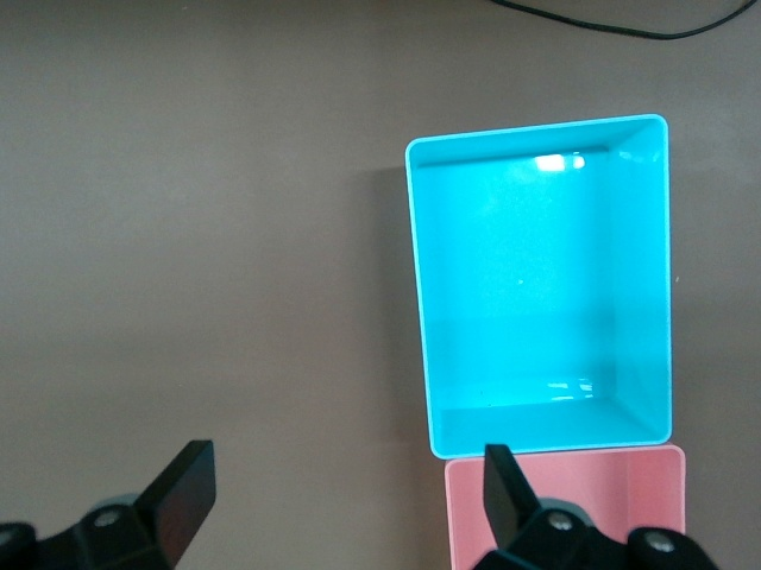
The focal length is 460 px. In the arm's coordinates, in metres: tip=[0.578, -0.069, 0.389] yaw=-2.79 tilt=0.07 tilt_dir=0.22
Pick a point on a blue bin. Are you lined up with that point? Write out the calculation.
Blue bin: at (540, 222)
Spot straight below the gripper: (392, 301)
Error right in the picture ≈ 0.171 m
Error up in the picture ≈ 0.093 m
Picture right, in the arm's axes = (cos(yaw), sin(yaw)) = (cos(-2.79), sin(-2.79)) = (-0.939, -0.344)
Picture up, in the arm's axes = (-sin(yaw), cos(yaw)) = (0.344, -0.939)
Move = error right × picture right + error up × picture up = 0.171 × (-0.939, -0.344) + 0.093 × (0.344, -0.939) = (-0.129, -0.146) m
Target = tip + move = (0.578, -0.069) + (-0.129, -0.146) = (0.449, -0.215) m
Length of the move = √((-0.129)² + (-0.146)²) = 0.195 m
Lined up (within 0.02 m)? 0.195 ≥ 0.02, so no
